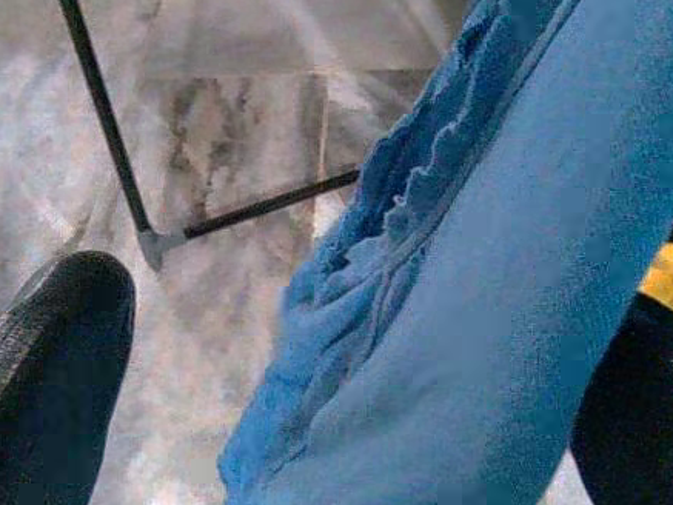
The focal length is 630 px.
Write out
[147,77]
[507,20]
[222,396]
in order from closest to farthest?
[507,20] → [222,396] → [147,77]

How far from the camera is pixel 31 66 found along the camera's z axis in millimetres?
854

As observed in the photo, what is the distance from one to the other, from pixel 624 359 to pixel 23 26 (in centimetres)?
101.2

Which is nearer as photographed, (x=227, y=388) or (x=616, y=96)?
(x=616, y=96)

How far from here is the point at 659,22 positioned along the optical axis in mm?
68

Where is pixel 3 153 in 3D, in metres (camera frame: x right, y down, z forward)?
(-0.439, -0.131, 0.788)

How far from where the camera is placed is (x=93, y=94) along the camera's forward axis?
0.583 m

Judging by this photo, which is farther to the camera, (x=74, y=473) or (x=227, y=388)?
(x=227, y=388)

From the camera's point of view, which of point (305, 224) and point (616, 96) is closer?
point (616, 96)

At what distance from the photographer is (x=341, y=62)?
918 millimetres

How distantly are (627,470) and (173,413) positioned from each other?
0.645 m

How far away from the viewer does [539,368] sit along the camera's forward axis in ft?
0.235

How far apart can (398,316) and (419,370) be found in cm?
3.0

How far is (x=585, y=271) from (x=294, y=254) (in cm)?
70.2

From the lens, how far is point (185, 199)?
77.8cm

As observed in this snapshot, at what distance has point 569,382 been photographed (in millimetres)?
72

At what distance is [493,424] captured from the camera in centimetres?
7.1

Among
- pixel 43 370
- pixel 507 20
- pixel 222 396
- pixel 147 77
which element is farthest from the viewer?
pixel 147 77

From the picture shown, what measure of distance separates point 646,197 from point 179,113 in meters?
0.830

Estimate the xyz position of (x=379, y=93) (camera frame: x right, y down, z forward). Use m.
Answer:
(0.062, -0.231, 0.906)

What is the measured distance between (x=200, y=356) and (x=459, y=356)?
0.649 meters

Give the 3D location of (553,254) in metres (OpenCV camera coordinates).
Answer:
(0.024, 0.000, 0.071)

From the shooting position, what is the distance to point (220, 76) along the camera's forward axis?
0.875 meters
